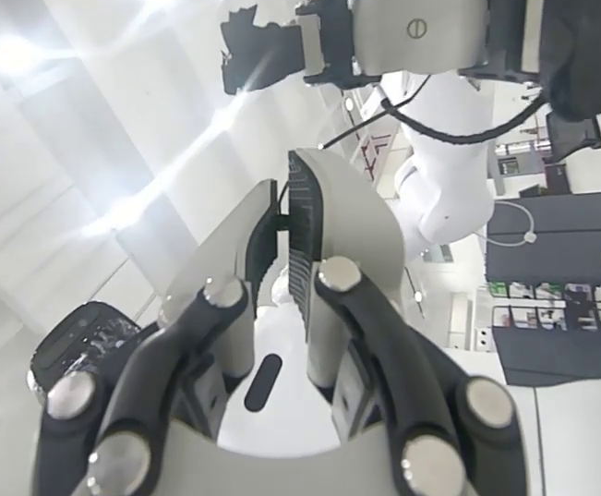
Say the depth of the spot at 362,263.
10 cm
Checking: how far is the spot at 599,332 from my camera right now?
414 cm
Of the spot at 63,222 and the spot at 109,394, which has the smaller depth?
the spot at 109,394
